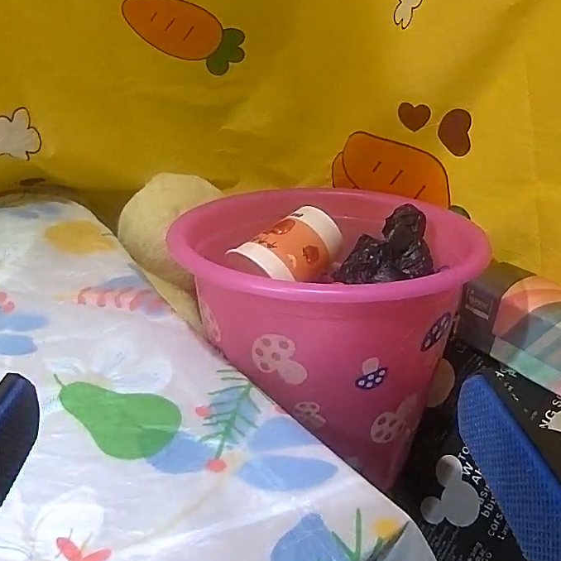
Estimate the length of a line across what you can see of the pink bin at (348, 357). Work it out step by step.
Physical span ≈ 20.4 cm
Edge pixels: (169, 245), (438, 359)
Apparent span = √((438 - 169)² + (359 - 245)²) = 292 px
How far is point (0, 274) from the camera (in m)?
0.434
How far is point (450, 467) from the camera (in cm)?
37.9
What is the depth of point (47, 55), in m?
0.537
